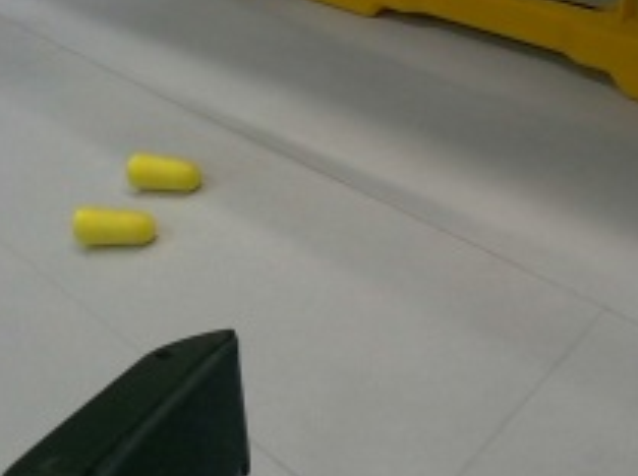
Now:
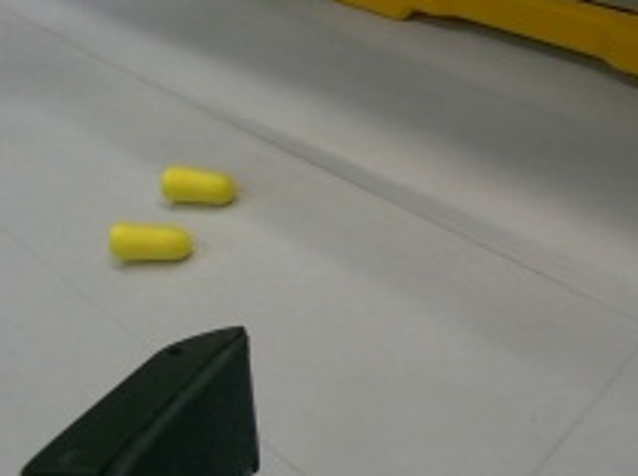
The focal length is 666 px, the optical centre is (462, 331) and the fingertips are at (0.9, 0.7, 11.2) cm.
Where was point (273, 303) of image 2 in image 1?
[240, 287]
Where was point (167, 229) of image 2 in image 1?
[132, 214]
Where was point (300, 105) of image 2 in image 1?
[268, 97]
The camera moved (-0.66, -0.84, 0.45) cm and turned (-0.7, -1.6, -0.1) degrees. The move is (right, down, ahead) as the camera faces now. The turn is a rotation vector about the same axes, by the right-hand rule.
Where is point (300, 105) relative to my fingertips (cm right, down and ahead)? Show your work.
Same point in image 1: (268, 97)
Lens distortion: small
With the camera's turn undone = (268, 97) rotated by (0.7, 1.6, 0.1) degrees = (288, 89)
Disparity in y = 89 - 105 = -16 px
Pixels from centre = 89 - 331 = -242 px
Depth = (focal length · move down - pixels from centre · move ahead) / disparity = (666 · (-0.84) - (-242) · 0.45) / (-16) = (-559.44 - (-108.9)) / (-16) = -450.54 / (-16) = 28.2 cm
Right of the camera = (x - centre x) · depth / focal length = (300 - 462) · 28.2 / 666 = -6.9 cm
Down from the camera = (y - centre y) · depth / focal length = (105 - 331) · 28.2 / 666 = -9.6 cm
Offset = (right, down, depth) - fingertips = (-6.9, -9.6, 28.2) - (0.9, 0.7, 11.2) = (-7.8, -10.3, 17.0) cm
Would the fingertips close on that exact spot? no
